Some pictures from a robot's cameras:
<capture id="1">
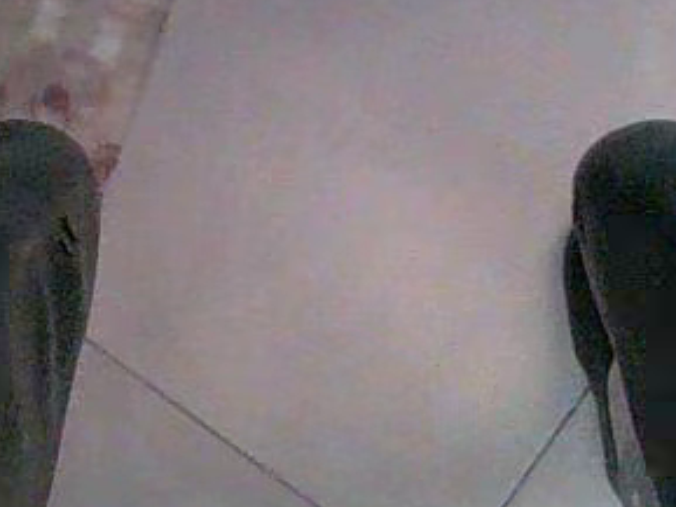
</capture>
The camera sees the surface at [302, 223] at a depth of 634mm.
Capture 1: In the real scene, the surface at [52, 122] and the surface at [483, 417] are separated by 345mm, point to point.
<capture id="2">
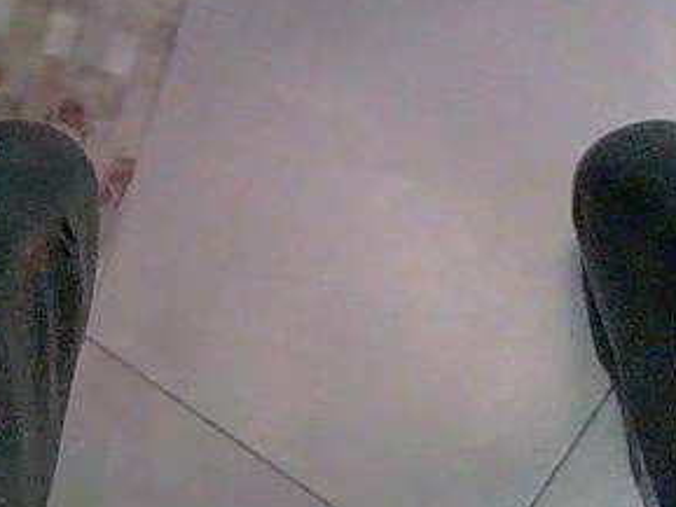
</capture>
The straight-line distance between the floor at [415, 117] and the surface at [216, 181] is 139mm.
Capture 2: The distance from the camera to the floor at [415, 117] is 613mm.
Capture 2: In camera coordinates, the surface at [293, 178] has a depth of 634mm.
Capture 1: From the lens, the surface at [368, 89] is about 614mm away.
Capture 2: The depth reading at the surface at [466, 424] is 638mm.
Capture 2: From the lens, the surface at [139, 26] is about 635mm away.
